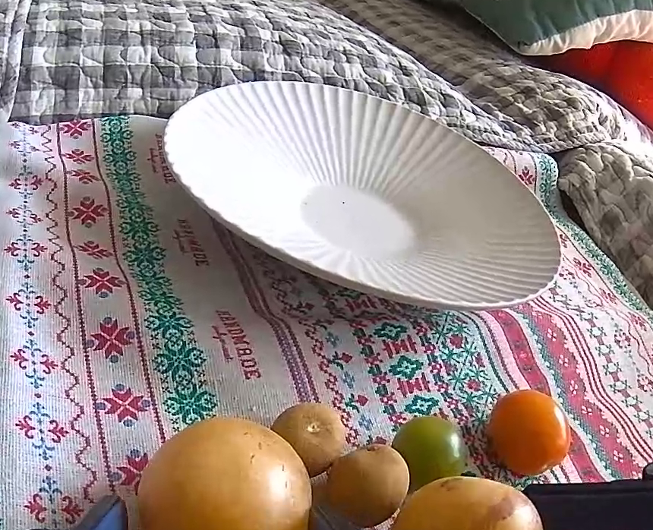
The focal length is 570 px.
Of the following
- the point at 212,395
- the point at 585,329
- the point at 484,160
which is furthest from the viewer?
the point at 484,160

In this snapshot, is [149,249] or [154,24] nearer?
[149,249]

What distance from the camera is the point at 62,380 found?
0.182 metres

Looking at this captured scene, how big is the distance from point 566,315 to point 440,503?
0.601 ft

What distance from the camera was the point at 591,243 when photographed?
15.30 inches

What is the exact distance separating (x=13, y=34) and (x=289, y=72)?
183 mm

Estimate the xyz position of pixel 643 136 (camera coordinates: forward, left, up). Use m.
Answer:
(0.549, -0.355, 0.158)

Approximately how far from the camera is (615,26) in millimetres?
518

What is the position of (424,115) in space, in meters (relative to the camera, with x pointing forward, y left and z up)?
(0.403, -0.074, 0.111)

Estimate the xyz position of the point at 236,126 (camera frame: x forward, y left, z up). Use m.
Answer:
(0.309, 0.047, 0.079)

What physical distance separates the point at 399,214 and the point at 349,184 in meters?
0.034

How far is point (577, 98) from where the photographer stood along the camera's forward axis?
0.469m

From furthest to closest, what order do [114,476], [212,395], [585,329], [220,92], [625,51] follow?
[625,51] > [220,92] > [585,329] > [212,395] > [114,476]

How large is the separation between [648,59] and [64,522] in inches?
27.61

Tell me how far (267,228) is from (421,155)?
0.144 m

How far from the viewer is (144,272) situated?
0.239 meters

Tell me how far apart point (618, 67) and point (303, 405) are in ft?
1.978

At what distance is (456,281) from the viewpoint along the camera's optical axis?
267 mm

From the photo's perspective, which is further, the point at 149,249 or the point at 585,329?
the point at 585,329

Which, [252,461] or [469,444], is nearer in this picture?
[252,461]

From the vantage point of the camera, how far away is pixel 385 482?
6.62 inches

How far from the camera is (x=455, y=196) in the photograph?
33.5 centimetres

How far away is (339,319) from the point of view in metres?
0.246
